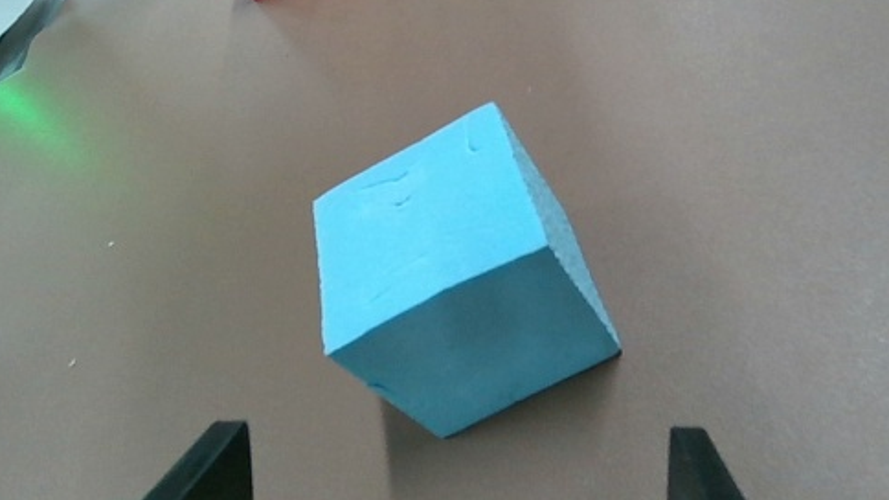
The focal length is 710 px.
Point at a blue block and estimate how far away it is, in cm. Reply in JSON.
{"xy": [461, 307], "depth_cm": 17.7}
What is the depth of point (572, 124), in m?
0.275
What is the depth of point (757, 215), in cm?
21.8
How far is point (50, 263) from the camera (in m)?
0.367
